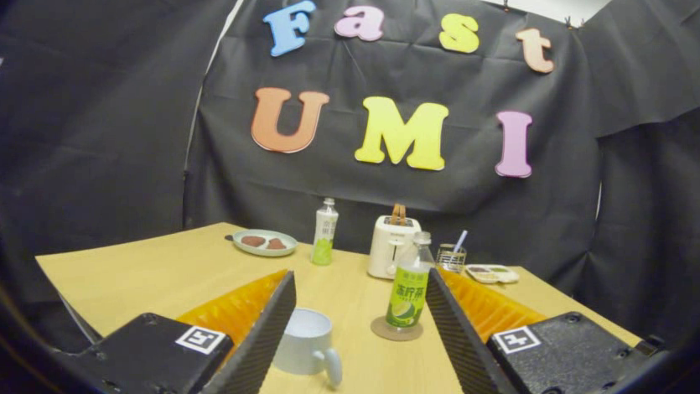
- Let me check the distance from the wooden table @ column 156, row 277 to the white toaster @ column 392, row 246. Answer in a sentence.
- The real-world distance between the wooden table @ column 156, row 277 and the white toaster @ column 392, row 246 is approximately 23.1 in.
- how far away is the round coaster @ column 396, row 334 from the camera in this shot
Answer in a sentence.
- Measured from the camera, the round coaster @ column 396, row 334 is 17.0 in away.
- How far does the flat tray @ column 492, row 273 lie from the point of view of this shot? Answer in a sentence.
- The flat tray @ column 492, row 273 lies at roughly 27.9 in from the camera.
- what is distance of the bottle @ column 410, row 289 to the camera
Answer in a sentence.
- The bottle @ column 410, row 289 lies at roughly 15.9 in from the camera.
